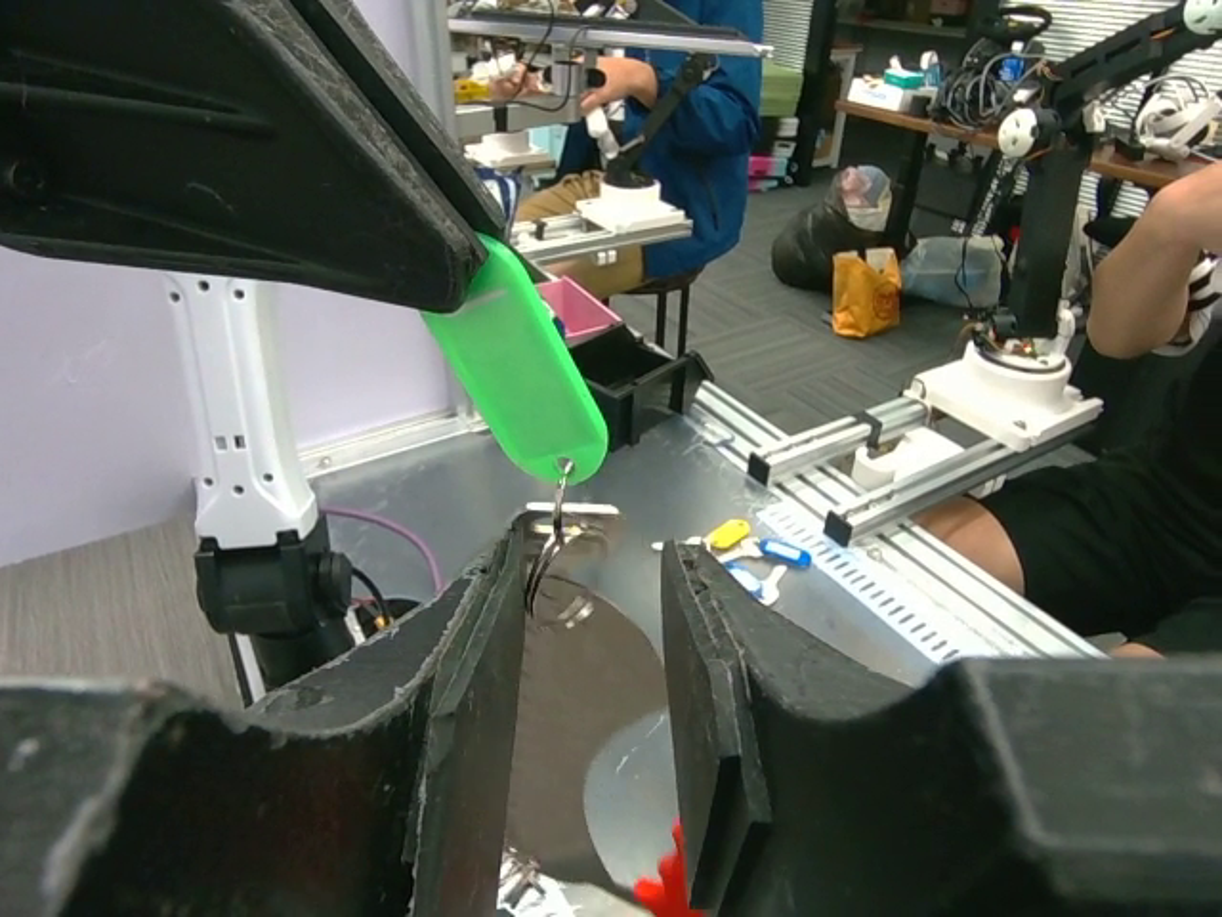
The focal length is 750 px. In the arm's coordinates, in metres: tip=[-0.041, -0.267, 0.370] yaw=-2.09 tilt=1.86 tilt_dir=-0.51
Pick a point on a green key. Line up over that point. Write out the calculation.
Green key: at (503, 344)
Going straight down, the gripper lands at: (595, 554)
Offset right in the picture ~ -0.015 m
Offset up in the picture ~ 0.000 m
Picture right, in the arm's axes = (cos(yaw), sin(yaw)) = (cos(-2.09), sin(-2.09)) = (-0.496, -0.868)
Picture up, in the arm's axes = (-sin(yaw), cos(yaw)) = (0.868, -0.496)
Move = offset right * picture right + offset up * picture up = -0.015 * (-0.496, -0.868) + 0.000 * (0.868, -0.496) = (0.007, 0.013) m
Target = tip + move = (-0.041, -0.267) + (0.007, 0.013) = (-0.034, -0.254) m
Length of the move = sqrt(0.007**2 + 0.013**2) = 0.015 m
Lined up before moving (within 0.02 m)? 0.015 < 0.02, so yes
